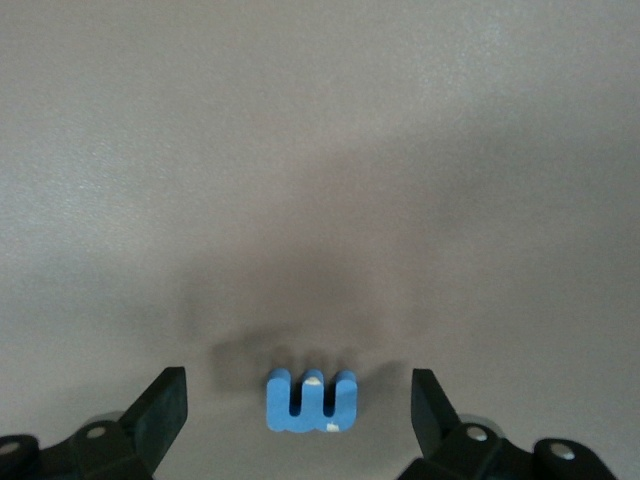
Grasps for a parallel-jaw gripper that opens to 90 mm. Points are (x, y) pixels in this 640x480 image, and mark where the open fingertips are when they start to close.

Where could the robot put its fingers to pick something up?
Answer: [[309, 445], [314, 346]]

